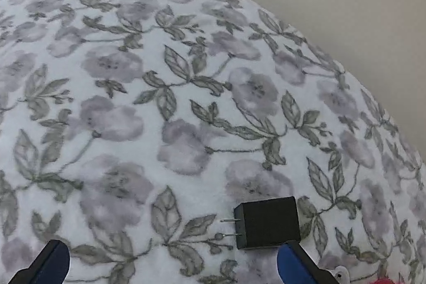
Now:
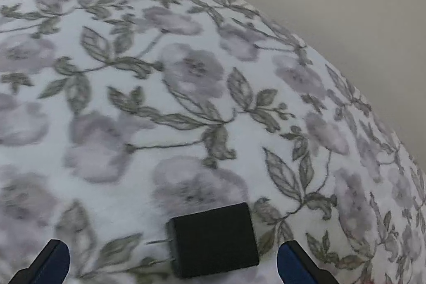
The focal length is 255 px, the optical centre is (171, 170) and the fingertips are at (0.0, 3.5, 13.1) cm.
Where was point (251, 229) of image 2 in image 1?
[296, 217]
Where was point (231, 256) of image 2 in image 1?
[281, 234]
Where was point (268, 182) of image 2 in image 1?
[309, 185]
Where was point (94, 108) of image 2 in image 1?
[180, 117]
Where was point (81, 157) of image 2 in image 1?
[171, 154]
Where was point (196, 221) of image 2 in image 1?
[258, 207]
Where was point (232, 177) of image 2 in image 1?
[283, 178]
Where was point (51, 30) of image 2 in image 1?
[136, 45]
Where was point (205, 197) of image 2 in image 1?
[263, 192]
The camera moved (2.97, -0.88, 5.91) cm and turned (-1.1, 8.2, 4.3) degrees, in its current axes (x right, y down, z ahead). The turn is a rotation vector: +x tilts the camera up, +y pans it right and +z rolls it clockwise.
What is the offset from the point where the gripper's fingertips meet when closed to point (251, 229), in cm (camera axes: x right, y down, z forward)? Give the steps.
In image 1: (296, 217)
Lens distortion: large, but it has little effect on this depth
Corrected for the turn = (296, 217) rotated by (1.1, -8.2, -4.3) degrees = (256, 202)
Parallax in y = 202 - 229 = -27 px
Pixels from centre = 202 - 170 = 32 px
Depth = (focal length * move down - pixels from centre * move ahead) / parallax = (255 * (-0.88) - 32 * 5.91) / (-27) = (-224.4 - 189.12) / (-27) = -413.52 / (-27) = 15.3 cm
Right of the camera ≈ 5.1 cm
Down from the camera ≈ 3.7 cm
From the fingertips = (right, down, depth) - fingertips = (5.1, 3.7, 15.3) - (0.0, 3.5, 13.1) = (5.1, 0.2, 2.2) cm
Between the fingers? no
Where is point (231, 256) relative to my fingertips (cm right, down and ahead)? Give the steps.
In image 1: (281, 234)
Lens distortion: large, but it has little effect on this depth
Corrected for the turn = (281, 234) rotated by (1.1, -8.2, -4.3) degrees = (244, 219)
Parallax in y = 219 - 256 = -37 px
Pixels from centre = 219 - 170 = 49 px
Depth = (focal length * move down - pixels from centre * move ahead) / parallax = (255 * (-0.88) - 49 * 5.91) / (-37) = (-224.4 - 289.59) / (-37) = -513.99 / (-37) = 13.9 cm
Right of the camera ≈ 3.4 cm
Down from the camera ≈ 5.0 cm
From the fingertips = (right, down, depth) - fingertips = (3.4, 5.0, 13.9) - (0.0, 3.5, 13.1) = (3.4, 1.5, 0.8) cm
Between the fingers? maybe
